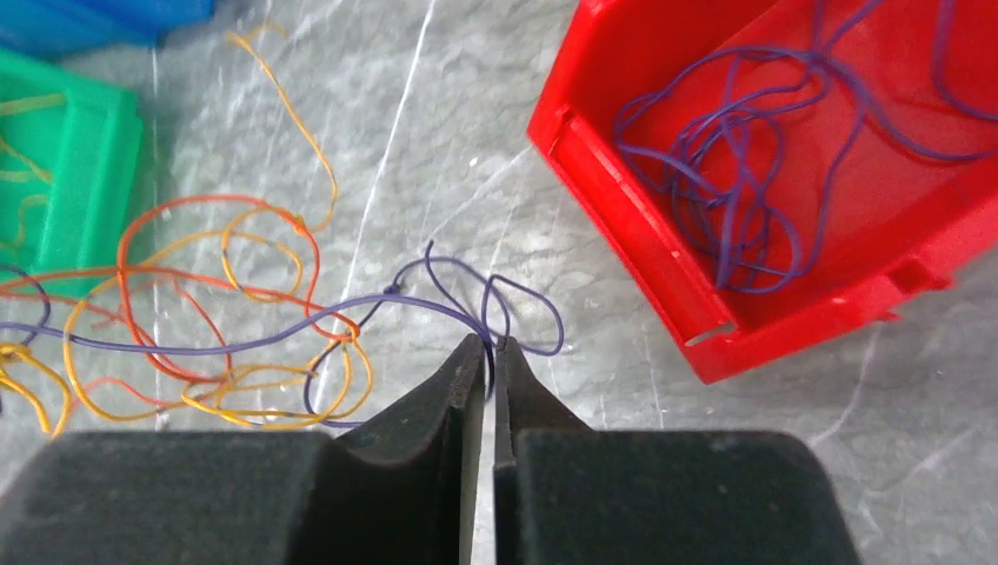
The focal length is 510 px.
**Question:** How far do the arm's fingertips sit from the blue bin at (50,28)?
(A) 779 mm
(B) 358 mm
**Answer:** (B)

